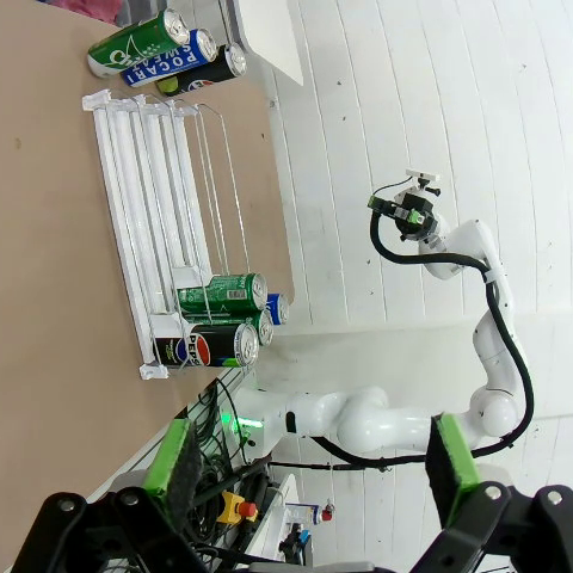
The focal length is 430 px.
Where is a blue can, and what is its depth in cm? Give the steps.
Position in the image: (276, 301)
Edges: (277, 294), (277, 325)
Span in pixels = 325 - 294 = 31 px
True span ≈ 4.9 cm
Distance = focal length * true span / span in pixels = 430 * 4.9 / 31 = 68.0 cm
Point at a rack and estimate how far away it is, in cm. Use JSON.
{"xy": [143, 130], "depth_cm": 58.5}
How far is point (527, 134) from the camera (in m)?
1.526
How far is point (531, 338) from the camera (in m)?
1.705
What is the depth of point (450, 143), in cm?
168.2
